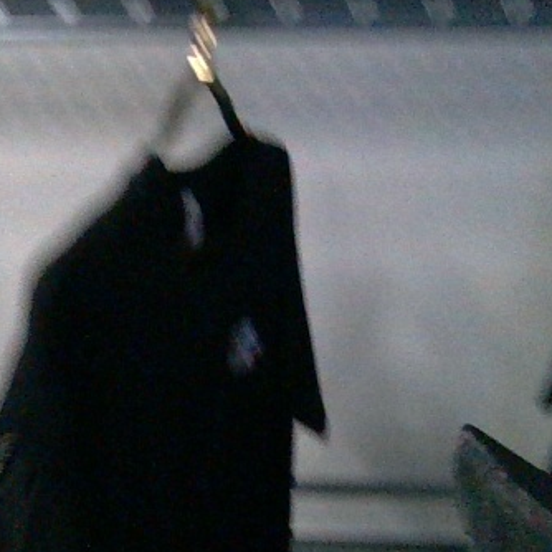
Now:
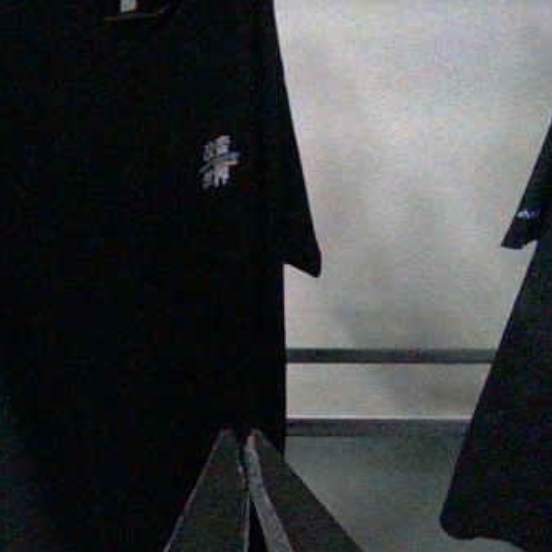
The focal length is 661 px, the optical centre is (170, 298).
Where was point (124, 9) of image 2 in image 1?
[197, 238]
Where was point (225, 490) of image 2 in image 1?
on the gripper
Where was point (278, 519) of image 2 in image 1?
on the gripper
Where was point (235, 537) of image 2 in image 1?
on the gripper
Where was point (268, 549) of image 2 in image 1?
on the gripper
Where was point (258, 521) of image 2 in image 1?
on the gripper
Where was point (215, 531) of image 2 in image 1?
on the gripper
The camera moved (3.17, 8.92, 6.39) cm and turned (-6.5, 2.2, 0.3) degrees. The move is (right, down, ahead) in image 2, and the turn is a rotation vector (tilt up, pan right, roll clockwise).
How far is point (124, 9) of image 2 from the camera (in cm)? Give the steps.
In image 1: (197, 238)
Lens distortion: small
Without the rotation = (197, 238) rotated by (6.5, -2.2, -0.3) degrees = (171, 161)
Parallax in y = 161 - 9 = 152 px
Pixels from centre = 161 - 298 = -137 px
Depth = (focal length * move down - pixels from centre * move ahead) / parallax = (661 * 8.92 - (-137) * 6.39) / 152 = (5896.12 - (-875.43)) / 152 = 6771.55 / 152 = 44.5 cm
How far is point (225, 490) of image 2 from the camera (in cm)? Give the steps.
In image 1: it moves with the camera, so can't triangulate
Depth by eye ≈ 8.3 cm
